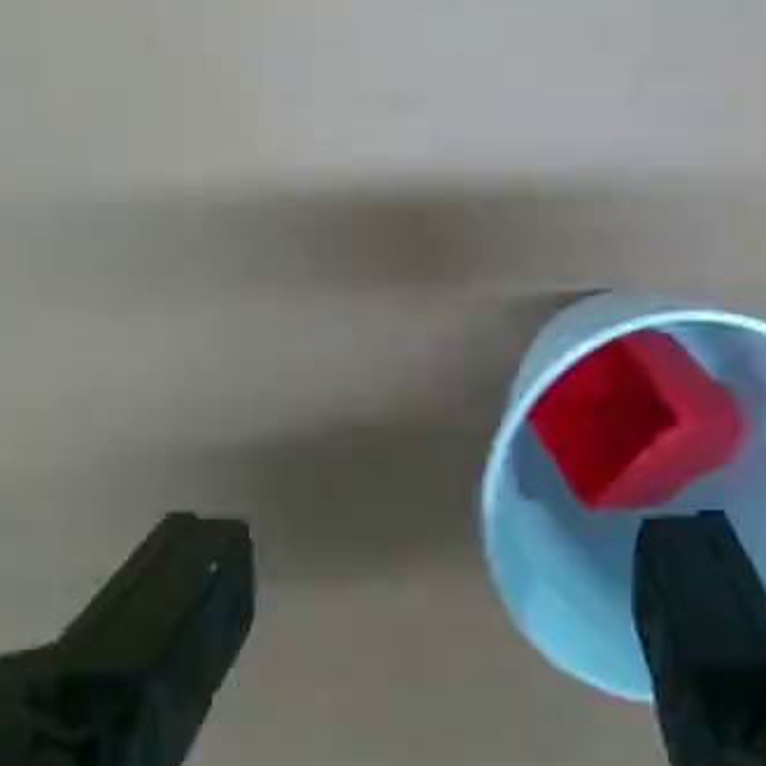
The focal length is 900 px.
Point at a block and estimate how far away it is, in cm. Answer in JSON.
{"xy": [629, 415], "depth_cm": 19.5}
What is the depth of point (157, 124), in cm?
23.4
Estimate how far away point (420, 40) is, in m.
0.235
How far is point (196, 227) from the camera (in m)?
0.238
